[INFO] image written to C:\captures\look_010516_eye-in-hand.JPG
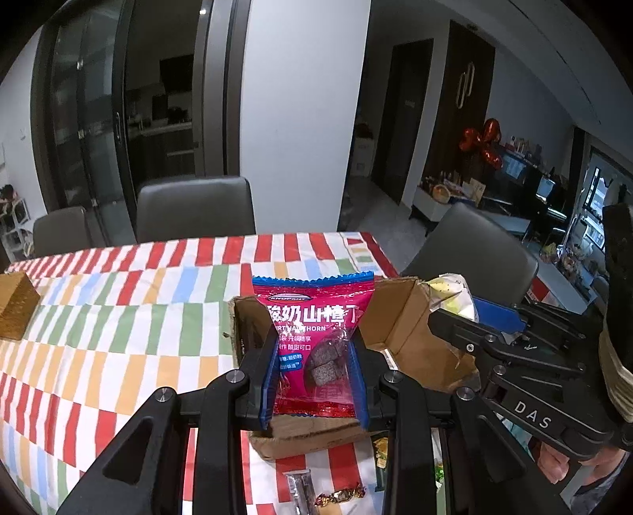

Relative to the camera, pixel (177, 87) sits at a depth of 222.0 centimeters.
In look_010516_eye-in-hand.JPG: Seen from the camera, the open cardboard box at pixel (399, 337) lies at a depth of 33.7 centimeters.
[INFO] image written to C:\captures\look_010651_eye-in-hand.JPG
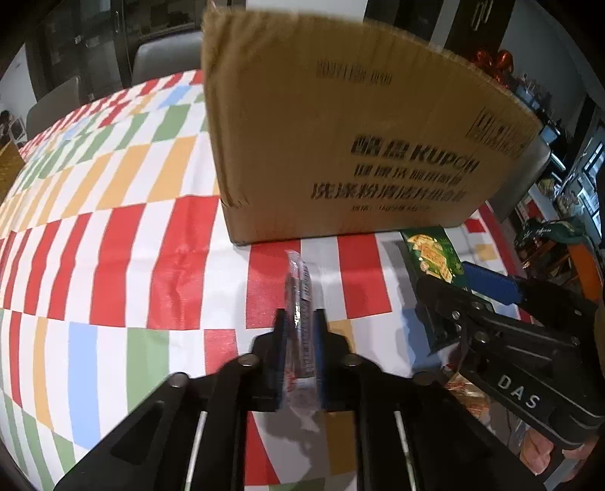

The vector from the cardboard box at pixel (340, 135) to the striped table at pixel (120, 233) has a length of 19.3 centimeters.
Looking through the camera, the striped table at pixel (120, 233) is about 16.1 centimeters away.
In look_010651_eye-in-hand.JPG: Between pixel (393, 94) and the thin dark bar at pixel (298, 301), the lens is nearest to pixel (393, 94).
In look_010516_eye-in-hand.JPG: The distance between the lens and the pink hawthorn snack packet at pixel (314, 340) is 10.1 centimeters.
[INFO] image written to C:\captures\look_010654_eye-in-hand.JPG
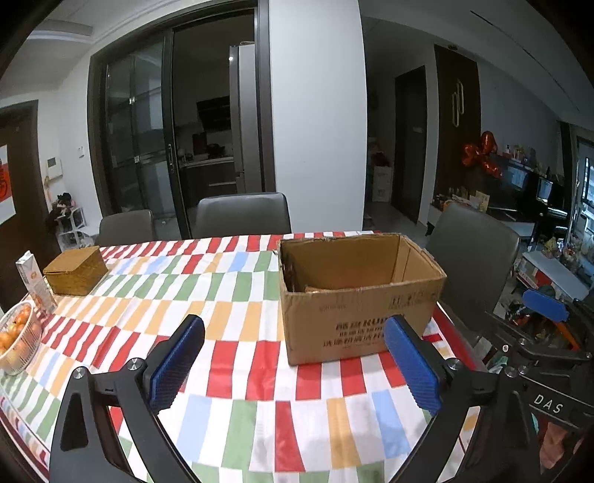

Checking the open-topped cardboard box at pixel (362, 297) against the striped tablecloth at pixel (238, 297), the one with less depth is the open-topped cardboard box.
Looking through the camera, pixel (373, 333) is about 30.1 centimeters away.
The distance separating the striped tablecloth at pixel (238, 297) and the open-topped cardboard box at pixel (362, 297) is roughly 30.2 centimeters.
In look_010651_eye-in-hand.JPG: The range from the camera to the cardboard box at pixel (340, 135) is 9.6 centimeters.
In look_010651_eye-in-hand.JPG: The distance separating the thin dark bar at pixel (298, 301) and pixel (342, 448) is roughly 10.3 centimeters.
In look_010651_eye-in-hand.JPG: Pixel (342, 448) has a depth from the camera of 11.0 centimeters.
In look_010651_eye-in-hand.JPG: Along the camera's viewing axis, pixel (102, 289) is 13.6 centimeters out.
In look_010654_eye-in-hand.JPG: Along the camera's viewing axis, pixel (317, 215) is 153.5 centimeters out.
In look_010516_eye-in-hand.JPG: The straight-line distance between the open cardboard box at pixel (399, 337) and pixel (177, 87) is 376.0 centimeters.
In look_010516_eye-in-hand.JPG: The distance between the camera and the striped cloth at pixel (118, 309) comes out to 36.2 centimeters.
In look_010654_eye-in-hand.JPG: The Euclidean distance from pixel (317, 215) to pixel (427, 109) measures 202.4 centimeters.
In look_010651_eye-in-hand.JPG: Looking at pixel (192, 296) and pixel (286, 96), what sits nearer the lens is pixel (286, 96).
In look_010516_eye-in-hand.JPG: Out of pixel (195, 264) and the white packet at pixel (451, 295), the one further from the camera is pixel (195, 264).
